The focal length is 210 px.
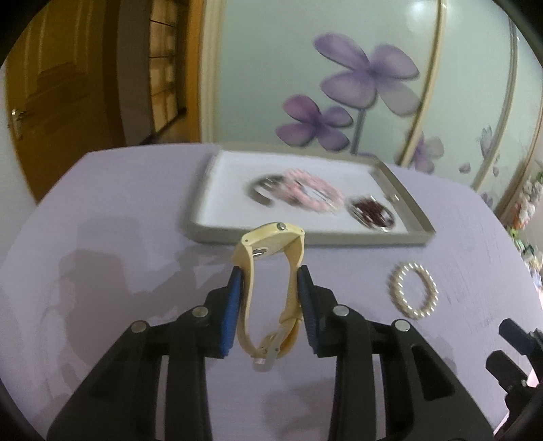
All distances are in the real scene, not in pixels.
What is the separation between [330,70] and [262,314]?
0.705 metres

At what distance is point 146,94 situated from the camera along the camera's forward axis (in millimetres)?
1697

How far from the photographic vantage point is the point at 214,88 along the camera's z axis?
55.8 centimetres

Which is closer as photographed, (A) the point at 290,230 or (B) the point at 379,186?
(A) the point at 290,230

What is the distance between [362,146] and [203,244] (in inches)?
29.49

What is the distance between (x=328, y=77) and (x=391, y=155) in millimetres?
431

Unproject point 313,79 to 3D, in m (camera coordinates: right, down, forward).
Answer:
(0.137, -0.460, 0.551)

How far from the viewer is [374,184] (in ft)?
1.084

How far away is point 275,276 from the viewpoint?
18.5 centimetres

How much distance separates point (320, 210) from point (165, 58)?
3.043 m

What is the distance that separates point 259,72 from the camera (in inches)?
21.02

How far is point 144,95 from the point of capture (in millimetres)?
1666

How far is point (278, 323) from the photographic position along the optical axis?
0.152m

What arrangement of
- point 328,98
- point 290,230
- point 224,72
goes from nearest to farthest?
point 290,230 < point 224,72 < point 328,98

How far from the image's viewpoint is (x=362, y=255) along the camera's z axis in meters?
0.213

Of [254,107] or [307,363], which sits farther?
[254,107]

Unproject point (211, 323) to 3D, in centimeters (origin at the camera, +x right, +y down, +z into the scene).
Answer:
(-2.3, 4.0, 7.3)

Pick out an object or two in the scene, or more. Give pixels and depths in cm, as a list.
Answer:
- cream watch (272,271): 18.8 cm
